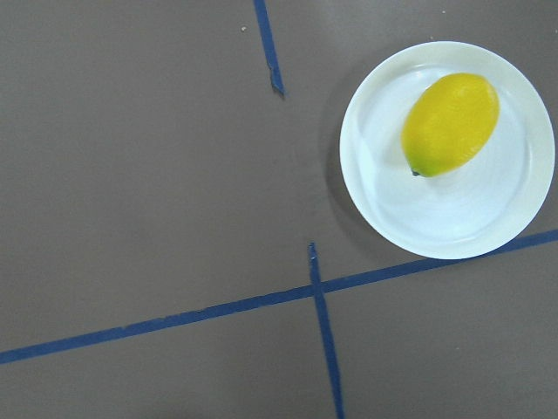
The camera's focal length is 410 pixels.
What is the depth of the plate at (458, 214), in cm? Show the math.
Real span ~ 18.8 cm
Edge pixels: (447, 41), (447, 258)
Span in pixels = 258 - 41 = 217 px
Distance from the camera = focal length * real span / span in pixels = 410 * 18.8 / 217 = 35.5 cm
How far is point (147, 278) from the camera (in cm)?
34.7
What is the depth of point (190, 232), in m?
0.351
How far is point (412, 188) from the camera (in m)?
0.358
